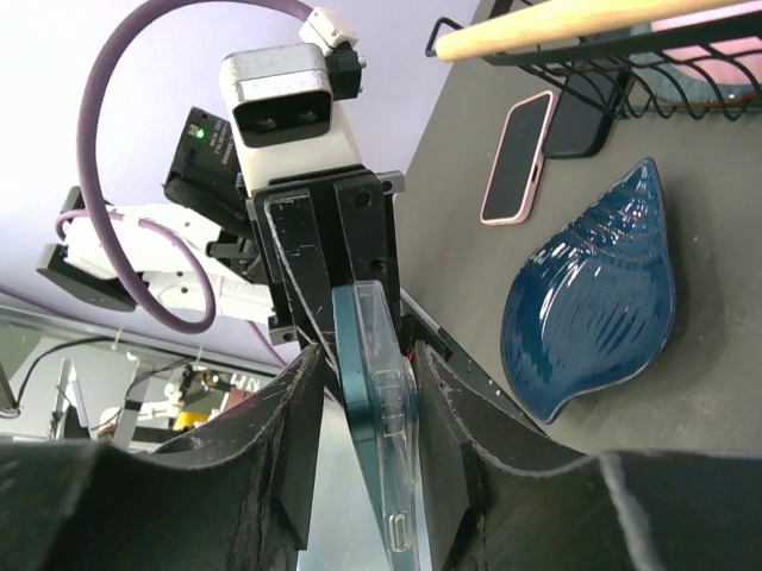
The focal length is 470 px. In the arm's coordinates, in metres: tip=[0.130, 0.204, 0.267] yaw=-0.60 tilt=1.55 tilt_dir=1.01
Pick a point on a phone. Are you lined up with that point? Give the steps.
Phone: at (353, 393)
Going straight down, the gripper lands at: (369, 352)
Gap right in the image ≈ 0.000 m
Gap up in the image ≈ -0.014 m
Image right, in the arm's axes = (cos(yaw), sin(yaw)) = (cos(-0.60), sin(-0.60)) = (0.825, -0.565)
Image up, in the arm's axes = (-sin(yaw), cos(yaw)) = (0.565, 0.825)
Move = gap right × image right + gap up × image up = 0.000 × (0.825, -0.565) + (-0.014) × (0.565, 0.825) = (-0.008, -0.012) m
New position = tip + move = (0.130, 0.204) + (-0.008, -0.012) = (0.122, 0.192) m
Length of the move = √((-0.008)² + (-0.012)²) = 0.014 m
Lined up (within 0.02 m)? 0.014 < 0.02, so yes
